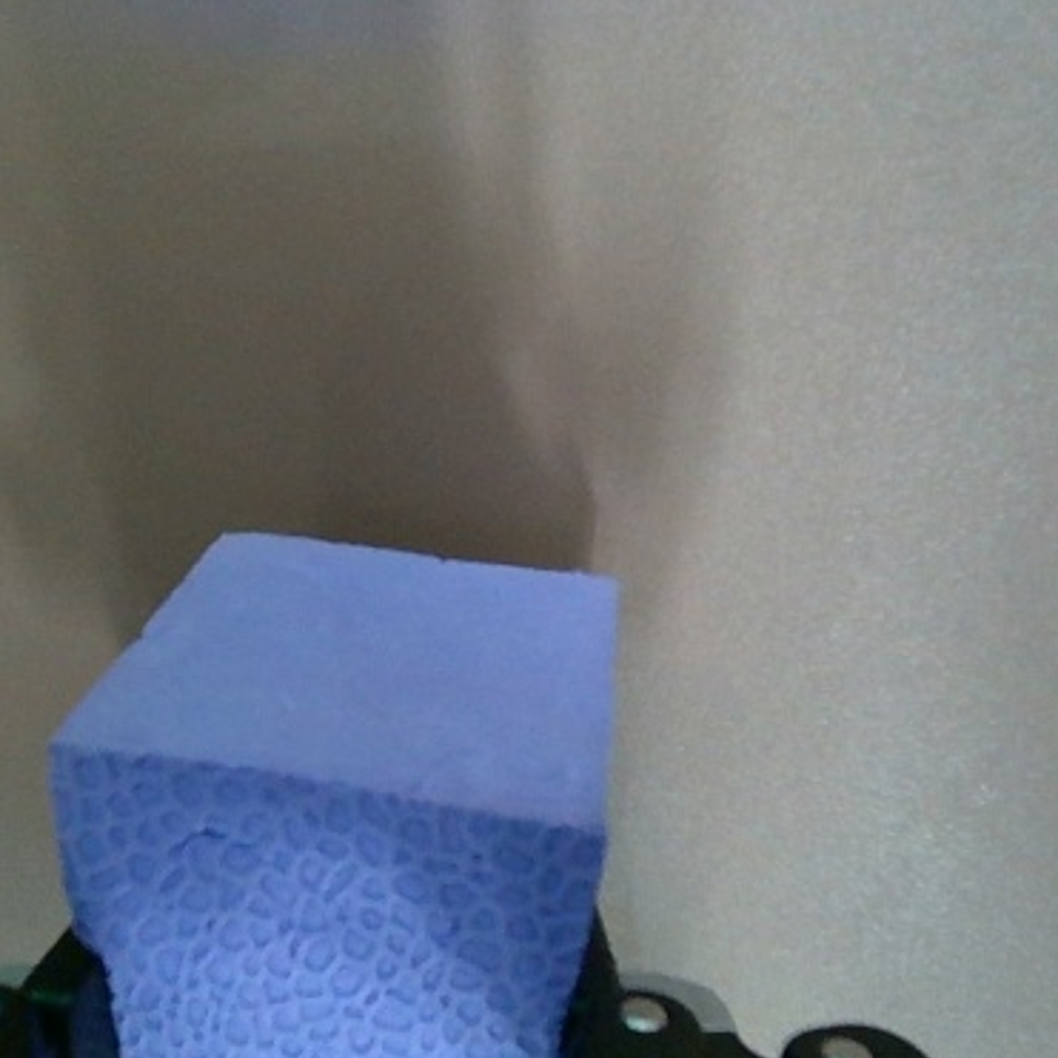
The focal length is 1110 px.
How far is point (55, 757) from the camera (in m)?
0.115
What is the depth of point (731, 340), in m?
0.156
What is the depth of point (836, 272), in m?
0.150
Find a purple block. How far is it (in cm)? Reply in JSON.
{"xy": [332, 782], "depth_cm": 11.0}
